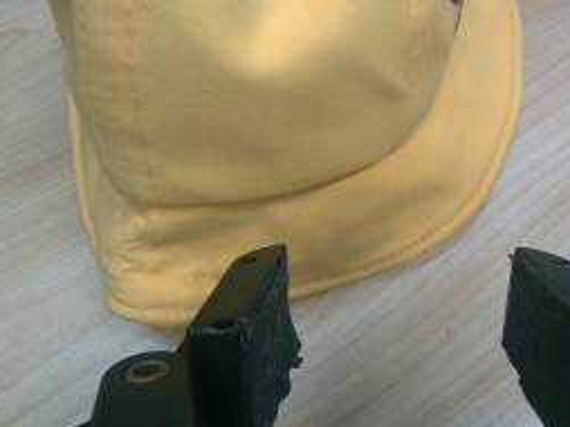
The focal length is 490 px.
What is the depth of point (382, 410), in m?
0.15
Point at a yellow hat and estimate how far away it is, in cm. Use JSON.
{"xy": [290, 122], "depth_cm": 11.8}
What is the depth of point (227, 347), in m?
0.07
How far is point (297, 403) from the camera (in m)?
0.16
